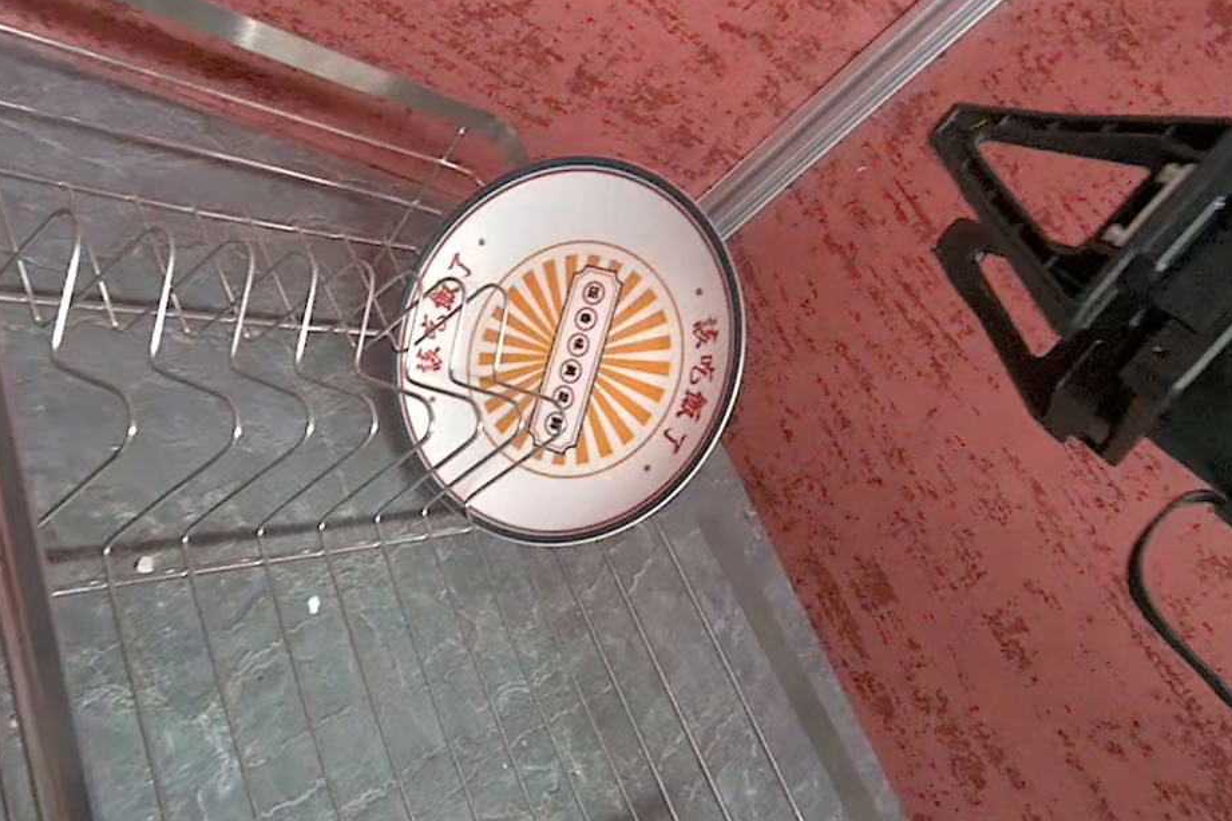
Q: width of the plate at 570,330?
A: 17.7 centimetres.
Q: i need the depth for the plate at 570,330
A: 44.8 centimetres.
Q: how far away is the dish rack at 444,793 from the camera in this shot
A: 37.7 centimetres.
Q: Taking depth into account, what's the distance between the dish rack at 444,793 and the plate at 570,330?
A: 20.5 centimetres.
